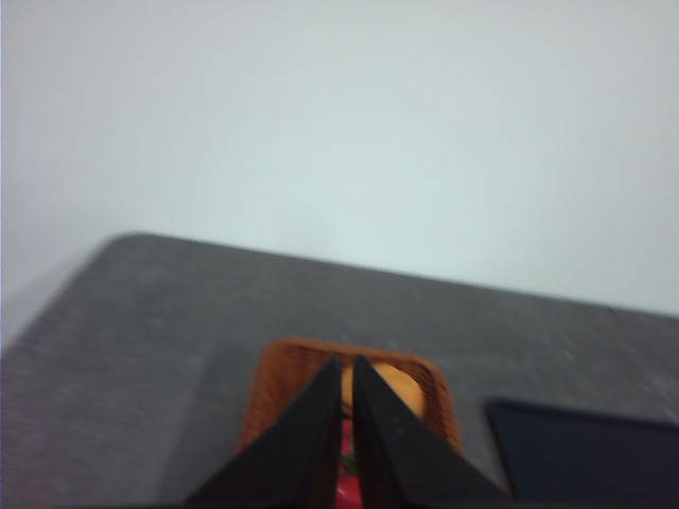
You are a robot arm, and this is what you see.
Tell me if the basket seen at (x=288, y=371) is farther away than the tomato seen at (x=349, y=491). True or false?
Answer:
True.
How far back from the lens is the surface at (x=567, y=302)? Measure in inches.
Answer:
That's 33.3 in.
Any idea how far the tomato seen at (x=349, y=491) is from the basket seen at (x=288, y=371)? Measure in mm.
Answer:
About 171 mm.
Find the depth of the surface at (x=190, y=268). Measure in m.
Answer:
It's 0.710 m away.
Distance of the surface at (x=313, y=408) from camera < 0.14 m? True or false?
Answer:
True.
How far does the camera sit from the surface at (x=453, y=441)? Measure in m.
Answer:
Maybe 0.442 m.
